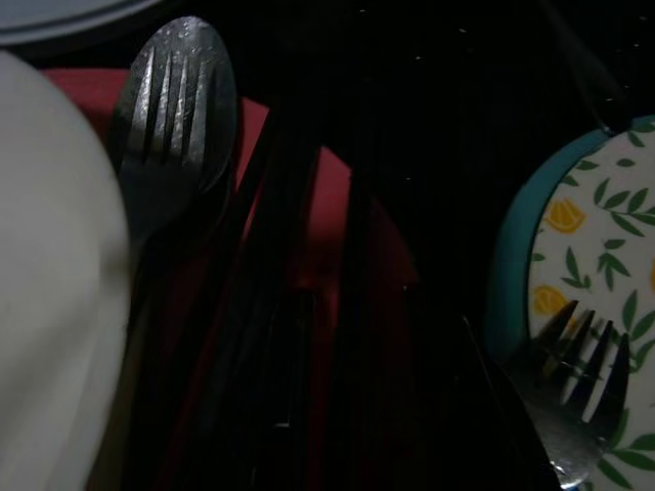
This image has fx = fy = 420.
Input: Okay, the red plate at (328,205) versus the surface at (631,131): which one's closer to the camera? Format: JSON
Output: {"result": "red plate at (328,205)"}
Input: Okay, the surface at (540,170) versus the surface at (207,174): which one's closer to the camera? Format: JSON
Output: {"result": "surface at (207,174)"}
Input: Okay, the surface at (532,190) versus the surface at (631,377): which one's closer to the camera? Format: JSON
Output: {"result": "surface at (631,377)"}
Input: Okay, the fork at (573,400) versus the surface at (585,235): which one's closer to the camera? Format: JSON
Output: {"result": "fork at (573,400)"}
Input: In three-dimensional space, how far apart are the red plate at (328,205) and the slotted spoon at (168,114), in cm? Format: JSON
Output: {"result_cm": 5.6}
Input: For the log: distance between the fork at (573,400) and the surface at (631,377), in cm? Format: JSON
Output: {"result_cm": 2.3}
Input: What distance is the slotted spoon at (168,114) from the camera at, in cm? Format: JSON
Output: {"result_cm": 12.6}
